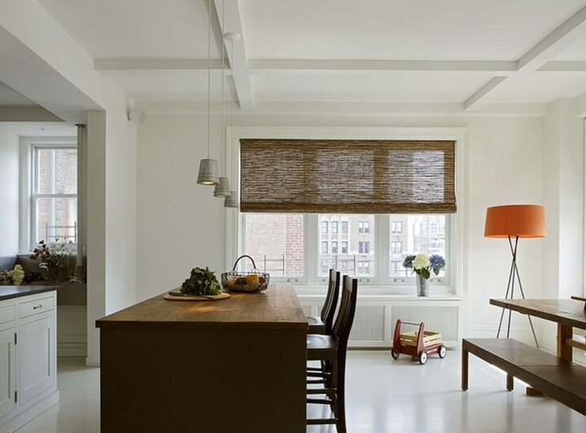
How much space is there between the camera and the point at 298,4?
369cm

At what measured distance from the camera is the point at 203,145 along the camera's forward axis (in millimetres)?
6161

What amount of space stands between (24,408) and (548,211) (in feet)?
17.3

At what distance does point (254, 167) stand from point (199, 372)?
4088mm

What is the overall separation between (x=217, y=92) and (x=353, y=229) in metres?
2.13

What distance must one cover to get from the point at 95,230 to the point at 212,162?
6.86ft

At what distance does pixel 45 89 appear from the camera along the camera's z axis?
4397 millimetres

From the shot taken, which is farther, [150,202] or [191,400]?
[150,202]

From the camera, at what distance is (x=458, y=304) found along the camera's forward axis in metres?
6.08

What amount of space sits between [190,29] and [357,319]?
3.45 meters

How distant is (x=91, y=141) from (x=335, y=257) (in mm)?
2906

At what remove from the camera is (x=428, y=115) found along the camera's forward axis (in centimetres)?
624

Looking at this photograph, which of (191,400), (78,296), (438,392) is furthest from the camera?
(78,296)

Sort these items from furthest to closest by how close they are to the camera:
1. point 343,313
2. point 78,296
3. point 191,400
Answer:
point 78,296
point 343,313
point 191,400

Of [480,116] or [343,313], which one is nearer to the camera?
[343,313]

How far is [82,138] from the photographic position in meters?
5.68

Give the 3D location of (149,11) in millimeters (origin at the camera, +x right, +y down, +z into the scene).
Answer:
(-963, -1380, 3795)

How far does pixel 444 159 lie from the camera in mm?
6279

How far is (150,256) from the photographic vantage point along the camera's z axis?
608 cm

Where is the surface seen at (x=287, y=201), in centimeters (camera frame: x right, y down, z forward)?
(-6, -16, 617)

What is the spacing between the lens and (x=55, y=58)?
3937 millimetres

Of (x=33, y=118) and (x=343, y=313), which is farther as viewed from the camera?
(x=33, y=118)

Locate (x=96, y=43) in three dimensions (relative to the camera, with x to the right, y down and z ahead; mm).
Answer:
(-1537, -1351, 4400)
